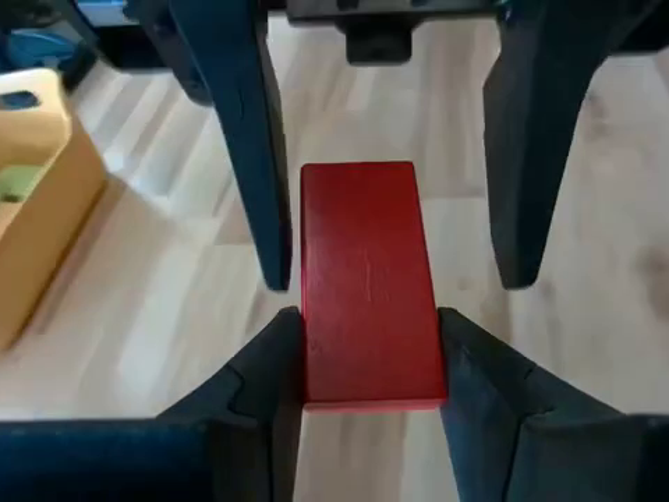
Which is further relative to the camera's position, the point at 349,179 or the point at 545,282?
the point at 545,282

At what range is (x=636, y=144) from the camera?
0.243m

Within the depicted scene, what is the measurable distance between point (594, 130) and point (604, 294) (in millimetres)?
108

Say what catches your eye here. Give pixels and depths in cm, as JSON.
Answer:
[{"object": "red rectangular block", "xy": [368, 279], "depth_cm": 10.0}]

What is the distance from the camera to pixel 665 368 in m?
0.177

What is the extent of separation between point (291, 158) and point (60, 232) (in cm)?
16.4

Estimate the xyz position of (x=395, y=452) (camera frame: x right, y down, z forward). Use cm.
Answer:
(2.5, 8.2, 18.4)

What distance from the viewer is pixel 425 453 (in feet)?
0.593

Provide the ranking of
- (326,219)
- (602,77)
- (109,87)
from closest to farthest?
(326,219) → (602,77) → (109,87)

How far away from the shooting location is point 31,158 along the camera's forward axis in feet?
1.205

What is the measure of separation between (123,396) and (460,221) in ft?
0.658

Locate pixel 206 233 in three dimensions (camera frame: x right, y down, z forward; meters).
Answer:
(-0.081, -0.011, 0.288)

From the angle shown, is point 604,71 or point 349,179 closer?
point 349,179

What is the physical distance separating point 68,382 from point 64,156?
0.150m

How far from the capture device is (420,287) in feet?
0.325

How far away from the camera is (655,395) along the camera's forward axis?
0.566 ft

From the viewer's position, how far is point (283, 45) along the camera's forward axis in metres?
0.404

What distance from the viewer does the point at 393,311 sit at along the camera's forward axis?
9.6cm
